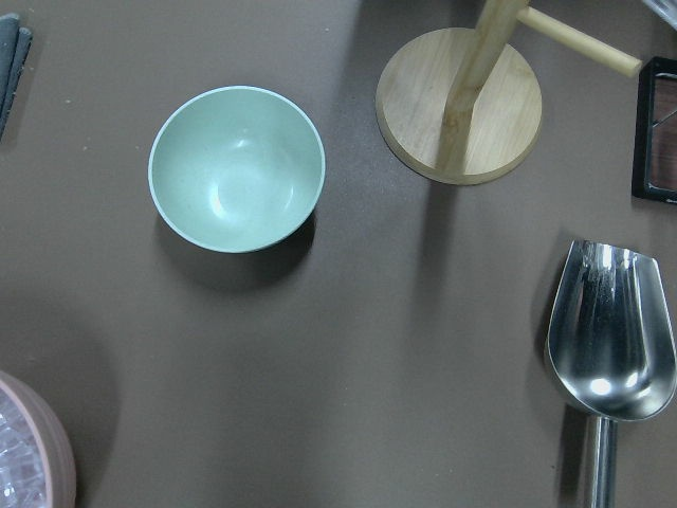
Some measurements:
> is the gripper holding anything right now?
no, nothing in view looks like it's being held.
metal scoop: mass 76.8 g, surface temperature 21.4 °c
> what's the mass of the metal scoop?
the metal scoop's mass is 76.8 g.
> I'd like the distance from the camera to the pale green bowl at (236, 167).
16.6 inches.
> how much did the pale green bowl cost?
i can't tell what the bowl cost from a photo.
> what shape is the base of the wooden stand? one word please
round
